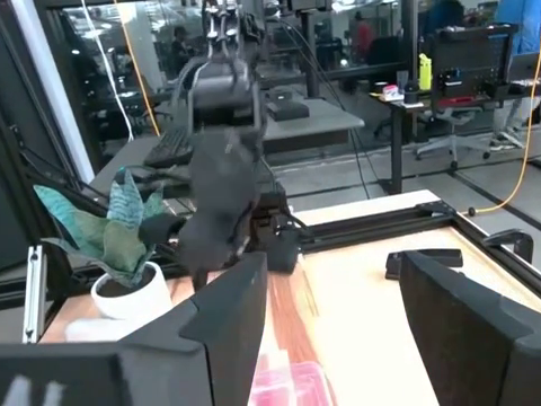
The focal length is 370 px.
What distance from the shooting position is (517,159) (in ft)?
9.886

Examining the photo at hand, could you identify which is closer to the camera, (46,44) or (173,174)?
(173,174)

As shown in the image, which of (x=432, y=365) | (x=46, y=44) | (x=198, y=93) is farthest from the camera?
(x=46, y=44)

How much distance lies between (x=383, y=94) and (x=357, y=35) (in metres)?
1.136

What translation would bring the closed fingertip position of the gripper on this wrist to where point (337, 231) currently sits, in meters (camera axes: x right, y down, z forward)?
(0.110, 0.037, 0.587)

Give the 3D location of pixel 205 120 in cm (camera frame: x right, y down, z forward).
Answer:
(-5.7, -7.4, 33.1)

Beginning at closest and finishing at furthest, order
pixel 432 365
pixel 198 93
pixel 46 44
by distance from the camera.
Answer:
pixel 432 365 < pixel 198 93 < pixel 46 44

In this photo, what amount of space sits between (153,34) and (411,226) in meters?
3.147

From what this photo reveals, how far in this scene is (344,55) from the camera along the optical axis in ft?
10.895

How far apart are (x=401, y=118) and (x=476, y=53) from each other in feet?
2.031

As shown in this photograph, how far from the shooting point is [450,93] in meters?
2.024

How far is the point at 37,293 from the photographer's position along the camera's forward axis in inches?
22.93

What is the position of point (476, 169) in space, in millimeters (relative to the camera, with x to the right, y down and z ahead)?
(1750, -283, 2944)

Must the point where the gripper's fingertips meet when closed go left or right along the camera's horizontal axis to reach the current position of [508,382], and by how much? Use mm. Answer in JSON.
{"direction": "right", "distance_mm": 18}

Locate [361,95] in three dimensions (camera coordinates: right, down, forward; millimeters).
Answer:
(869, -1024, 3402)

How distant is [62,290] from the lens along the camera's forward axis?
2.079ft

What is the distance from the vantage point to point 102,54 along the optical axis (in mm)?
3194

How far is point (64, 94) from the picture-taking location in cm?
302.2

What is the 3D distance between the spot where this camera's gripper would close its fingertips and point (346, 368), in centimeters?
36.6

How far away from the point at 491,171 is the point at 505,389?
333.5cm

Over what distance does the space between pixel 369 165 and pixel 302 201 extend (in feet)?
2.983

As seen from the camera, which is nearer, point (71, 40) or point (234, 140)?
point (234, 140)

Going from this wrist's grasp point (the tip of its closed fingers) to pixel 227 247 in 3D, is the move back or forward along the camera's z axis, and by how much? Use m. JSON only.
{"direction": "forward", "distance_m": 0.238}

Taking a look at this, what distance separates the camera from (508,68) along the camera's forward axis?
2001mm

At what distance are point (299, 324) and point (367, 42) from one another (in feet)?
10.970

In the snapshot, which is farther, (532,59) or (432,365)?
(532,59)

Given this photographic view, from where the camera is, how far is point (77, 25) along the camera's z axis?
10.198 ft
